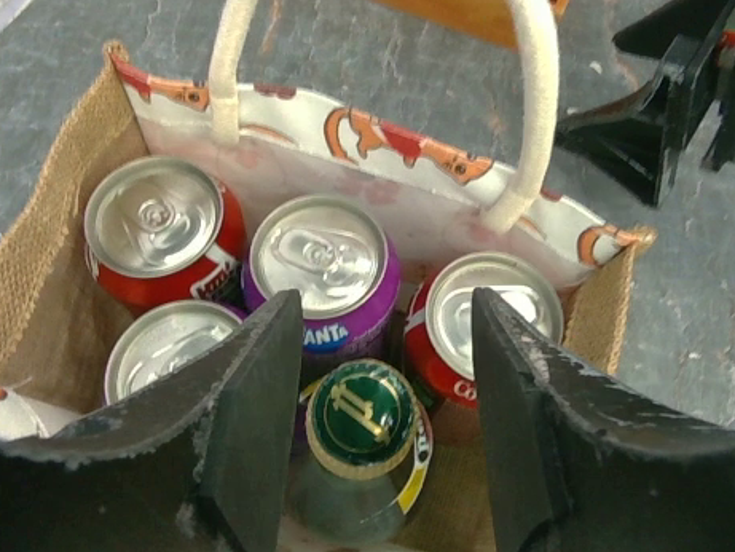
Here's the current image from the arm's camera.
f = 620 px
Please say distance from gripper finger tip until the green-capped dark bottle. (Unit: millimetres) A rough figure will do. 40 mm.
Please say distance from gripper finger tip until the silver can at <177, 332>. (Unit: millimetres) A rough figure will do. 111 mm.
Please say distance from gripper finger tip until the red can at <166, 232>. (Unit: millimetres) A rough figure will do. 129 mm.
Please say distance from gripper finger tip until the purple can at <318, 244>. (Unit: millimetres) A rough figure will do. 102 mm.
